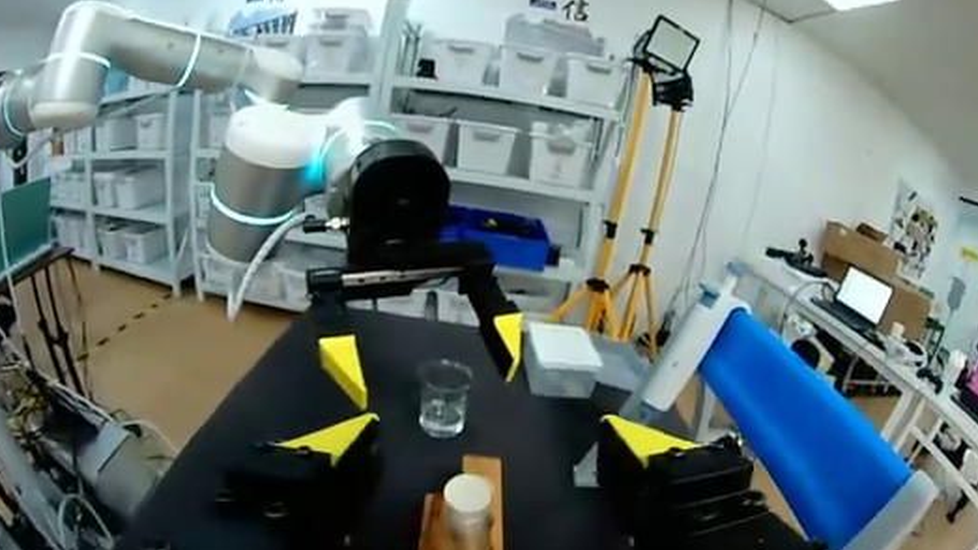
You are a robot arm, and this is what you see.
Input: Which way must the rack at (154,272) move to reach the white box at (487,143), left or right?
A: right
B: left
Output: A
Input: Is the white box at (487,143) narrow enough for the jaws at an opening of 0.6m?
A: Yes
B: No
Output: A
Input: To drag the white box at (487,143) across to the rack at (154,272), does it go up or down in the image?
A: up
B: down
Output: B
